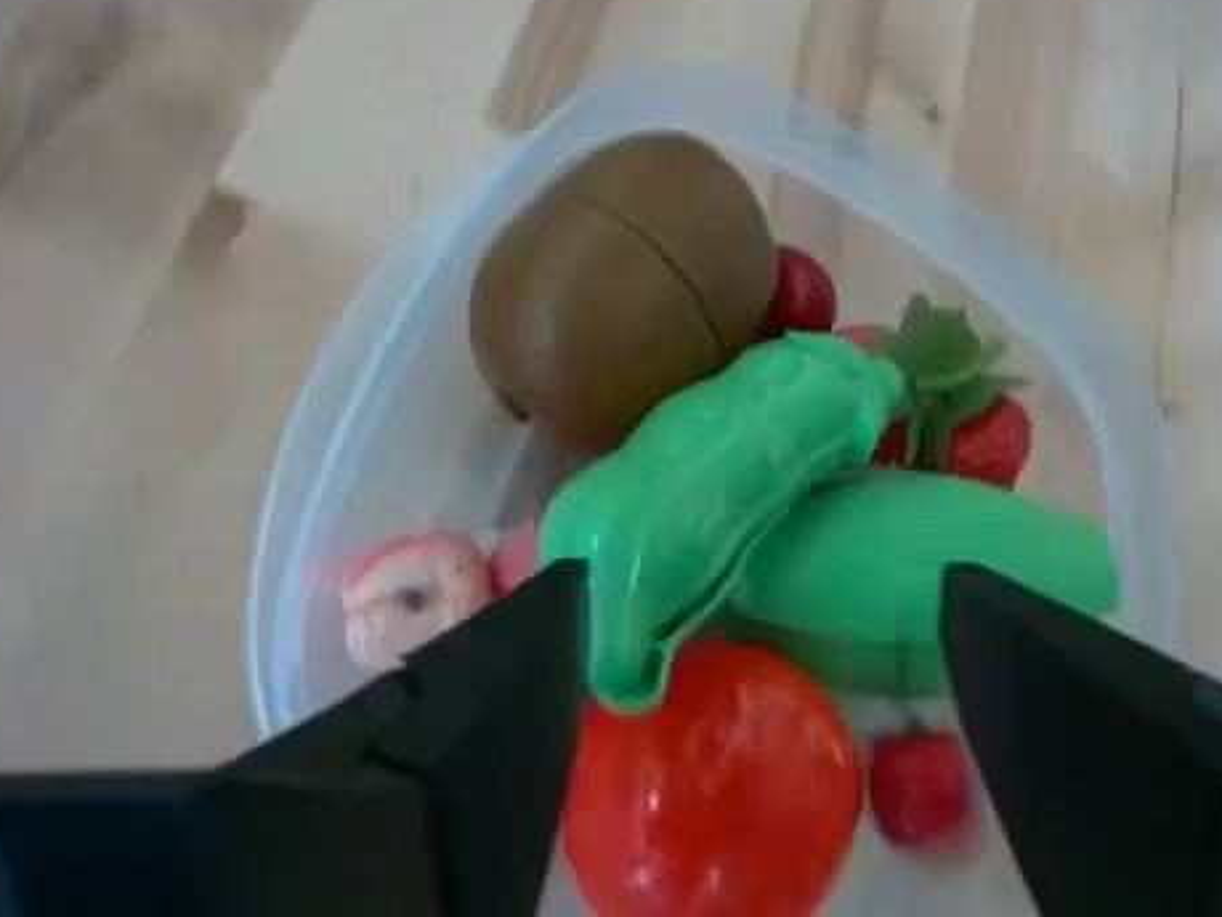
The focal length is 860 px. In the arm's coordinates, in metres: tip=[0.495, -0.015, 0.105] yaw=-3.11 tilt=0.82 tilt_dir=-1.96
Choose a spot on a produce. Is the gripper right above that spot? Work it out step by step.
Produce: at (710, 479)
Spot straight below the gripper: (713, 622)
Error right in the image ~ -0.001 m
Error up in the image ~ 0.021 m
Image right, in the arm's axes = (cos(yaw), sin(yaw)) = (cos(-3.11), sin(-3.11)) = (-1.000, -0.032)
Image up, in the arm's axes = (-sin(yaw), cos(yaw)) = (0.032, -1.000)
Move = error right * image right + error up * image up = -0.001 * (-1.000, -0.032) + 0.021 * (0.032, -1.000) = (0.002, -0.021) m
Goal = tip + move = (0.495, -0.015) + (0.002, -0.021) = (0.497, -0.036) m
Length of the move = sqrt(0.002**2 + (-0.021)**2) = 0.021 m
Lined up (within 0.02 m)? 0.021 >= 0.02, so no
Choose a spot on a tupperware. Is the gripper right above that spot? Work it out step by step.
Tupperware: at (365, 415)
Spot straight below the gripper: (713, 622)
Error right in the image ~ -0.051 m
Error up in the image ~ 0.048 m
Image right, in the arm's axes = (cos(yaw), sin(yaw)) = (cos(-3.11), sin(-3.11)) = (-1.000, -0.032)
Image up, in the arm's axes = (-sin(yaw), cos(yaw)) = (0.032, -1.000)
Move = error right * image right + error up * image up = -0.051 * (-1.000, -0.032) + 0.048 * (0.032, -1.000) = (0.053, -0.046) m
Goal = tip + move = (0.495, -0.015) + (0.053, -0.046) = (0.548, -0.061) m
Length of the move = sqrt(0.053**2 + (-0.046)**2) = 0.070 m
Lined up (within 0.02 m)? 0.070 >= 0.02, so no
